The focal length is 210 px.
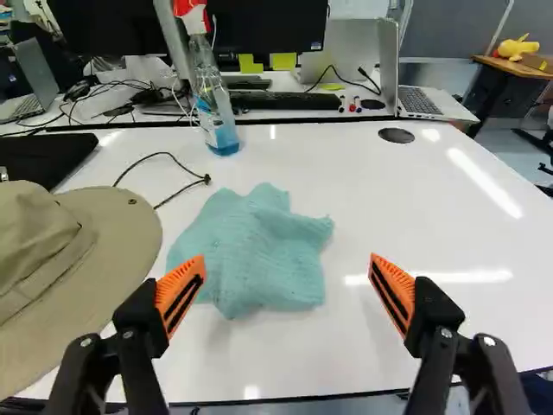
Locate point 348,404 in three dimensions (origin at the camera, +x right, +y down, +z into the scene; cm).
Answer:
(5.5, 16.2, 17.3)

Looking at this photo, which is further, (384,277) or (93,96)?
(93,96)

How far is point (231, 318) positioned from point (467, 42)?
2483 mm

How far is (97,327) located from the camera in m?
0.204

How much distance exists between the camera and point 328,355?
0.643 ft

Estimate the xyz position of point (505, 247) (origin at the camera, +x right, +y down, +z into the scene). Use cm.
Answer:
(31.6, 4.7, 28.6)

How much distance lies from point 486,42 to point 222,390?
8.557 feet

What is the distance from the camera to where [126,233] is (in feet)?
0.944

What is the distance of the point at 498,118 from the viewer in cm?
194.9

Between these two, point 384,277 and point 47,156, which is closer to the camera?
point 384,277

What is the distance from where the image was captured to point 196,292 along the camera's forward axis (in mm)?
168

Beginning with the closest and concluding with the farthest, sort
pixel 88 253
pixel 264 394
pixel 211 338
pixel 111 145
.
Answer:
pixel 264 394 < pixel 211 338 < pixel 88 253 < pixel 111 145

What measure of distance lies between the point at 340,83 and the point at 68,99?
0.875 meters

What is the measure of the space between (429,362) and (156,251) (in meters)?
0.295

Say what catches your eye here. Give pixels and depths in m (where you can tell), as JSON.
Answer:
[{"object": "thin black cord", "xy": [207, 179]}, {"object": "green towel", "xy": [255, 251], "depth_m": 0.223}, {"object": "spray bottle", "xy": [213, 108], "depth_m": 0.388}, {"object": "keyboard", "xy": [285, 101], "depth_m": 0.653}]

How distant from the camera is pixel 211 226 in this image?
250 mm

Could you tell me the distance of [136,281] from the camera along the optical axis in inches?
9.48

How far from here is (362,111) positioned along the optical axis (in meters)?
0.643
